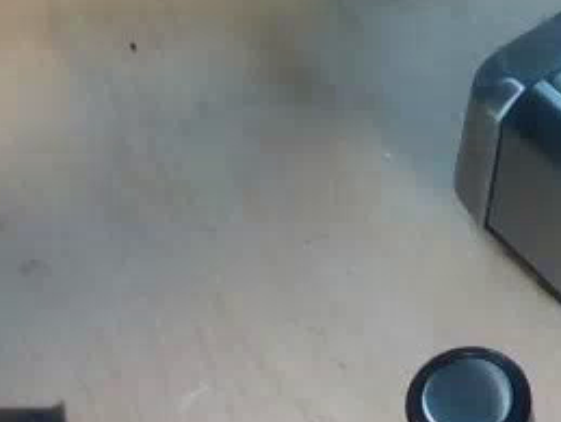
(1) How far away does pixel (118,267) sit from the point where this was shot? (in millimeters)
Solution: 389 millimeters
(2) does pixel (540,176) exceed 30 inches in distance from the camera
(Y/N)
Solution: N
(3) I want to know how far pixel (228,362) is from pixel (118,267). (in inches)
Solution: 2.0 inches
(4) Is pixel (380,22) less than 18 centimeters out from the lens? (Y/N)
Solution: N
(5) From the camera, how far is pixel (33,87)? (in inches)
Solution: 17.6 inches
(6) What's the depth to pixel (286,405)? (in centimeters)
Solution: 34.5 centimeters
